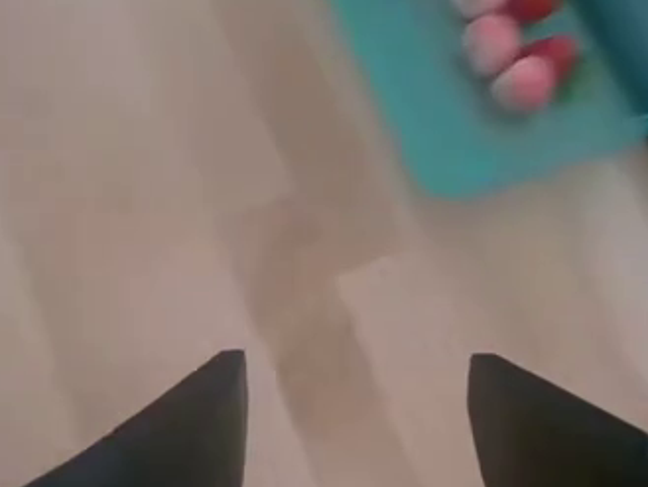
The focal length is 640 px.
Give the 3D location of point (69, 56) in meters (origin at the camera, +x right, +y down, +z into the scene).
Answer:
(-0.132, -0.097, 0.334)

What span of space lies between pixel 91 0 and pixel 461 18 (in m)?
0.22

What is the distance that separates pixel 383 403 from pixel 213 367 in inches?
9.19

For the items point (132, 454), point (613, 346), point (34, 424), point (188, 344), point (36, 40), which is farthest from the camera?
point (613, 346)

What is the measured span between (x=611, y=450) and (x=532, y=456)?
14 millimetres

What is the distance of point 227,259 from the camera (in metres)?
0.32

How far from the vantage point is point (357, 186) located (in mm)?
354

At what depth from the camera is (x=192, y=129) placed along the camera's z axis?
339 millimetres

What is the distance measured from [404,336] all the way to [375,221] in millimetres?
64

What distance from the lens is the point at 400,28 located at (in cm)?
40.0

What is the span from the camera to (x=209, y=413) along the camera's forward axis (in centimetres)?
7.7

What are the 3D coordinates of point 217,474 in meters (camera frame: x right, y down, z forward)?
(-0.013, 0.028, 0.076)

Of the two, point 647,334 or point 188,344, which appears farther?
point 647,334

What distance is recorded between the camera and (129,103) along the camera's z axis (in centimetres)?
33.4

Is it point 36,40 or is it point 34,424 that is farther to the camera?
point 36,40

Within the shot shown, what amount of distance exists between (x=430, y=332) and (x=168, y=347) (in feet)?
0.44

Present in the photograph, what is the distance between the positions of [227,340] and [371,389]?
7.5 centimetres

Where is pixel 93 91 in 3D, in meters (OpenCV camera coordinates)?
(-0.119, -0.078, 0.331)

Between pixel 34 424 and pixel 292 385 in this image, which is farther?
pixel 292 385

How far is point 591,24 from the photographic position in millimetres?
437

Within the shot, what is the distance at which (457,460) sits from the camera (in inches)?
12.37

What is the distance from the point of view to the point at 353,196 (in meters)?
0.35

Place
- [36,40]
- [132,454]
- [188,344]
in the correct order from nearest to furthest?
1. [132,454]
2. [188,344]
3. [36,40]
